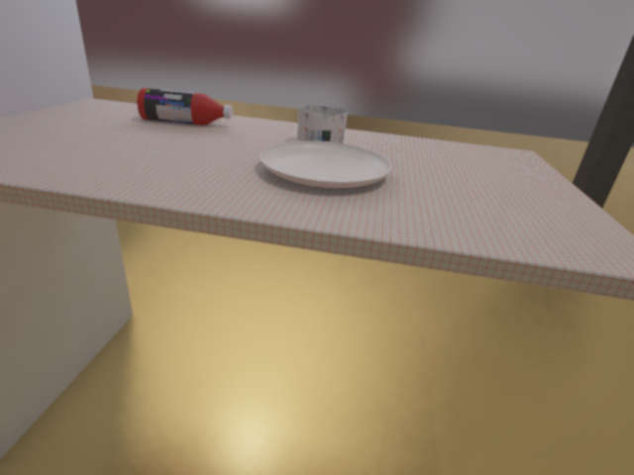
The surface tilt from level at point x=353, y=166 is 0 deg.
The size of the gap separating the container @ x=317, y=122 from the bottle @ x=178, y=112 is 17.0 cm.
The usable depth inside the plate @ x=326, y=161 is 1.8 cm.
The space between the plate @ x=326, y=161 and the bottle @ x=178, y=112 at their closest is 21.2 cm.
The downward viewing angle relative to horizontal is 28 deg.
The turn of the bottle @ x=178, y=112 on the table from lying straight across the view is 4 deg.
